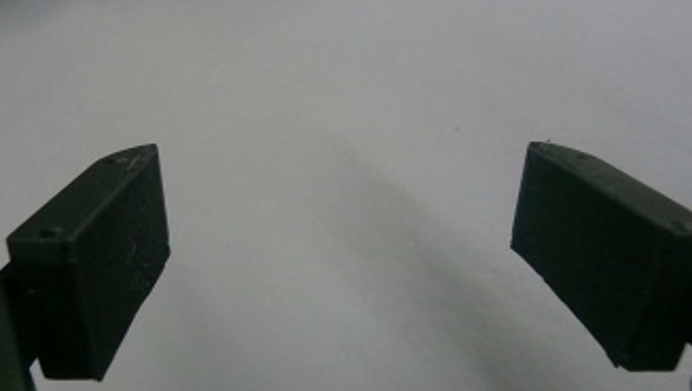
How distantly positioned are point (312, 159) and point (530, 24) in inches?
4.03

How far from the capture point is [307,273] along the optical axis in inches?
6.21

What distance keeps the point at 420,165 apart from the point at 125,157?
104mm

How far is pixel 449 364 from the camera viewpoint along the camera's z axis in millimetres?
135

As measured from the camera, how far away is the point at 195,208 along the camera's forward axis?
0.180 metres

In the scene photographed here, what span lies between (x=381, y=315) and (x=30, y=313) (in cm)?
10.0

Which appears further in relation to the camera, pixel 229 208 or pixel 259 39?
pixel 259 39

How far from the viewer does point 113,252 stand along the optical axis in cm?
7.7

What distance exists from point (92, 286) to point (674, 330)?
0.091 metres

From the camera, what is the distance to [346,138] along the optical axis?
0.592 ft

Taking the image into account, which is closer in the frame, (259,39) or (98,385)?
(98,385)

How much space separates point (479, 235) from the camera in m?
0.151

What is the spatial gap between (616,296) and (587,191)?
18mm

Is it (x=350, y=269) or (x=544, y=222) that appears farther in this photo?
(x=350, y=269)

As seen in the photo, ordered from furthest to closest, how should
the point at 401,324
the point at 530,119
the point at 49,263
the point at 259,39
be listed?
the point at 259,39, the point at 530,119, the point at 401,324, the point at 49,263

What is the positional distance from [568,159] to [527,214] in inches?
0.60

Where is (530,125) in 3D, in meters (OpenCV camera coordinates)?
(0.064, -0.025, 0.166)

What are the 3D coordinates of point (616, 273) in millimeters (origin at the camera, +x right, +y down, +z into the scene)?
(44, 13, 79)

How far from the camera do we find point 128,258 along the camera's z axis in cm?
8.3

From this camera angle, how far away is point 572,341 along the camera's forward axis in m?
0.132

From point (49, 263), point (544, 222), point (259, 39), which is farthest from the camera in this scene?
point (259, 39)

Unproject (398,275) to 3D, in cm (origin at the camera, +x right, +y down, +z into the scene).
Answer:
(1.7, 2.6, 15.1)

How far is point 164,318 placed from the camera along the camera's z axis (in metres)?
0.161
